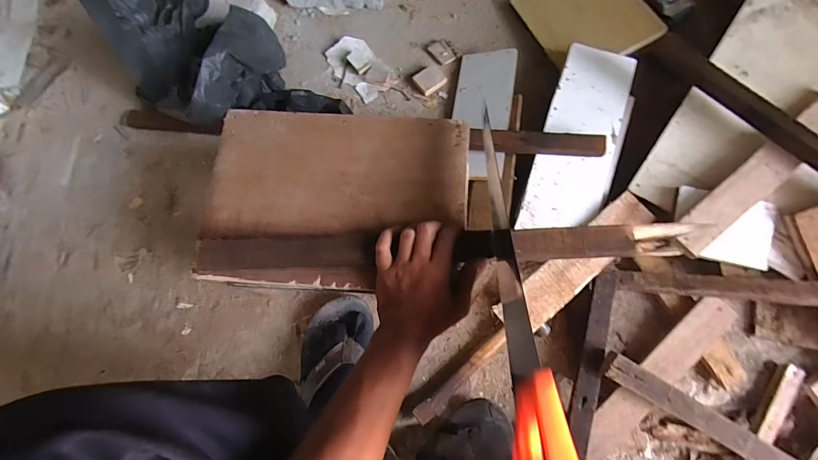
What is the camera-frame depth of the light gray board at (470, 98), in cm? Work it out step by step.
Opposite edges: (490, 51), (471, 179)
Real size across the line of sight ≈ 23.6 cm
Apparent size = sqrt((490 - 471)^2 + (179 - 51)^2) = 129 px
Focal length ≈ 380 px
Depth = focal length * real size / apparent size = 380 * 23.6 / 129 = 69.5 cm
